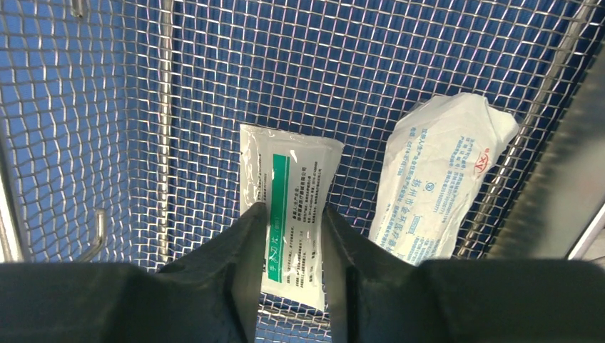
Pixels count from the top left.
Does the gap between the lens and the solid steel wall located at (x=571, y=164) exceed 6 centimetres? yes
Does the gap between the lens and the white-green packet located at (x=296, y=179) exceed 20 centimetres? no
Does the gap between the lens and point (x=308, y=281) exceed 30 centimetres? no
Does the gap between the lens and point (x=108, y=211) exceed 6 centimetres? yes
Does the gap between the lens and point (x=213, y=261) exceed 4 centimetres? yes
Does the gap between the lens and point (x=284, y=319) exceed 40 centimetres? no
